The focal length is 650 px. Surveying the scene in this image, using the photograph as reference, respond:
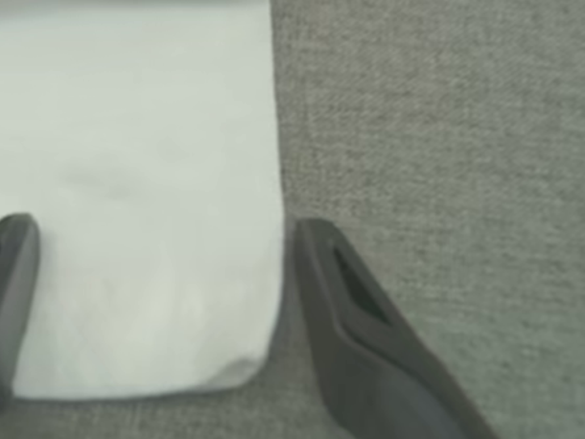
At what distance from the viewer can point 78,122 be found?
0.10 m

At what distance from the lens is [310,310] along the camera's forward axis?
94 mm

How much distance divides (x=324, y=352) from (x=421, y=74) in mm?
57

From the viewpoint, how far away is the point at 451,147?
0.375 feet

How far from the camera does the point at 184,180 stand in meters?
0.10

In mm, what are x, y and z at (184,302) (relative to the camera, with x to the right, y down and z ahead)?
(-16, 13, 97)

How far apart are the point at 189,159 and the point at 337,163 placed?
24 millimetres

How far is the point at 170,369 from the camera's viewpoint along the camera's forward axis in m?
0.09

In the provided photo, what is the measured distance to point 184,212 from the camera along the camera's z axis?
0.10 m

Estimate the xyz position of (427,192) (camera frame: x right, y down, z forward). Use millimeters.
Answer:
(21, -4, 110)

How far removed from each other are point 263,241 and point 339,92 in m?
0.03

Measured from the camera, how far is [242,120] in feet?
0.36

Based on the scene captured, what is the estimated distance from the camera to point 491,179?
0.371 ft

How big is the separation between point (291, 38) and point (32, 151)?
0.170ft

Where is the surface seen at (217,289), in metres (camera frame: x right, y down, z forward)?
(-0.011, 0.011, 0.098)

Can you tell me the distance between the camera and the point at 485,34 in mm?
127

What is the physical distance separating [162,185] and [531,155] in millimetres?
61

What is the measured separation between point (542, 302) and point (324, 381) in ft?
0.12

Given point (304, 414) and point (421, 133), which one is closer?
point (304, 414)

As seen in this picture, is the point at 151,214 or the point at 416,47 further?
the point at 416,47
